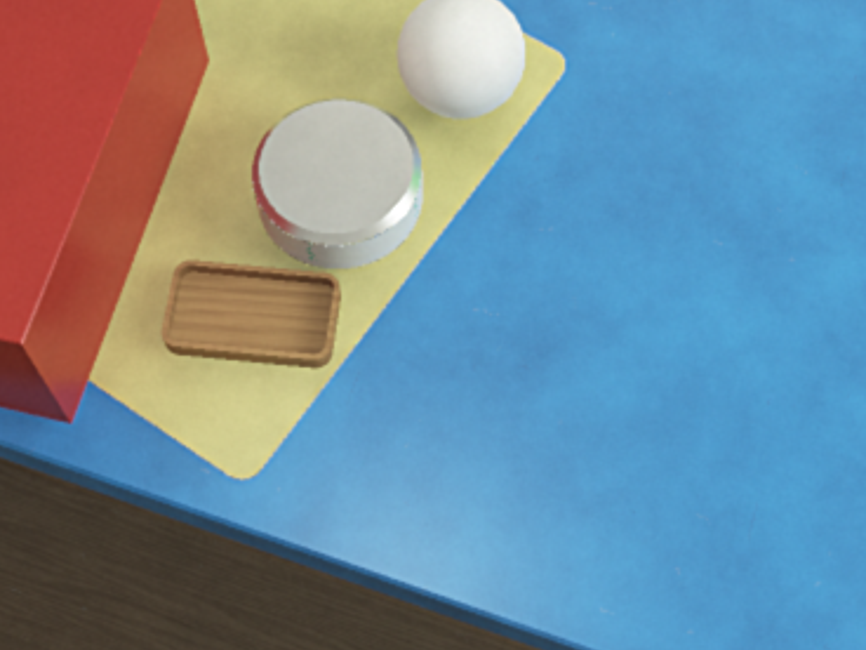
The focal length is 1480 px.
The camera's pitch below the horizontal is 66 deg.
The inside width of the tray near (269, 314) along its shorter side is 4 centimetres.
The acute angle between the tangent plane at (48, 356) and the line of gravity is 0 deg.
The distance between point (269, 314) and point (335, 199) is 7 centimetres.
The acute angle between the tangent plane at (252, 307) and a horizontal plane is 0 deg.
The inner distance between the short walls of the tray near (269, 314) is 8 centimetres.
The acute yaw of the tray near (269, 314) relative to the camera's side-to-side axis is 6 deg.
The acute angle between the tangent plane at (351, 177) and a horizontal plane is 0 deg.
